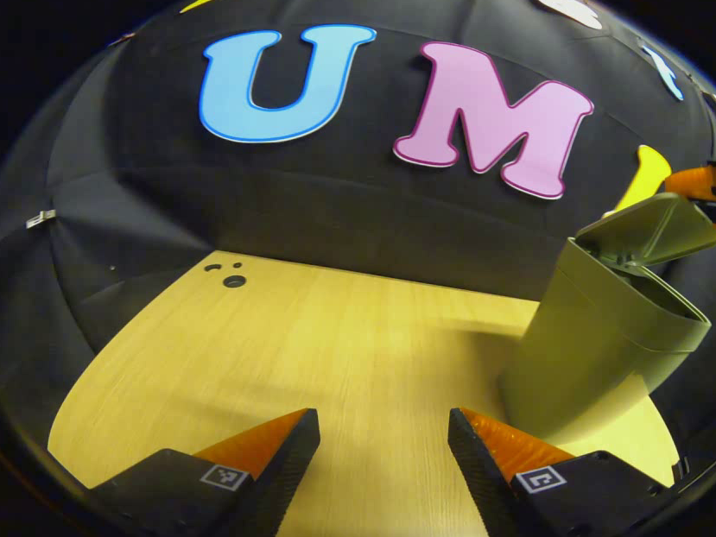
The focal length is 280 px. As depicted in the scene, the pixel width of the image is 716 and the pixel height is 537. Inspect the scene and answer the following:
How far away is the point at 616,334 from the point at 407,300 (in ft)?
1.499

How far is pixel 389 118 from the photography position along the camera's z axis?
0.429 metres

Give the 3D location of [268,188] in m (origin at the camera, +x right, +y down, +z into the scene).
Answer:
(-0.188, -0.191, 0.537)

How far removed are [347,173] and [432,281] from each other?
13.48 inches

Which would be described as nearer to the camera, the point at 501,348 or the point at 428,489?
the point at 428,489

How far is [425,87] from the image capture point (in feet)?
1.249

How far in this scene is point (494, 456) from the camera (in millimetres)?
80

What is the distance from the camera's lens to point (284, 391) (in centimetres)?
34.1

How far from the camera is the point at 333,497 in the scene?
201 millimetres

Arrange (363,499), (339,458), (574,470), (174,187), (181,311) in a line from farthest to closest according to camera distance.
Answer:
(174,187), (181,311), (339,458), (363,499), (574,470)

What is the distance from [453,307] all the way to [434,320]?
3.32 inches

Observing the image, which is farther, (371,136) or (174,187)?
(174,187)

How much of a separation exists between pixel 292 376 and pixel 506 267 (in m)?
0.522

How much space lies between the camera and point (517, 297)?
2.004ft

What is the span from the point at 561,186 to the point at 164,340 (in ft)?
2.660

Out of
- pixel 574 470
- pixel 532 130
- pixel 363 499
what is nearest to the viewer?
pixel 574 470

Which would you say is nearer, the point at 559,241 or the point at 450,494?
the point at 450,494

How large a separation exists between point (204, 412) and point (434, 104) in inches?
25.38

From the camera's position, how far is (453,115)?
401 mm

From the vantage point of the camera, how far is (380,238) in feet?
1.938

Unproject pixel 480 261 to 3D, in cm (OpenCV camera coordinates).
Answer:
(27.7, -2.4, 58.6)

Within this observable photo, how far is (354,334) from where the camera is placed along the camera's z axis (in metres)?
0.477

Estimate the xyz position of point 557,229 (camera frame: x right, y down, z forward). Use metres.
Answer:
(0.417, -0.107, 0.472)
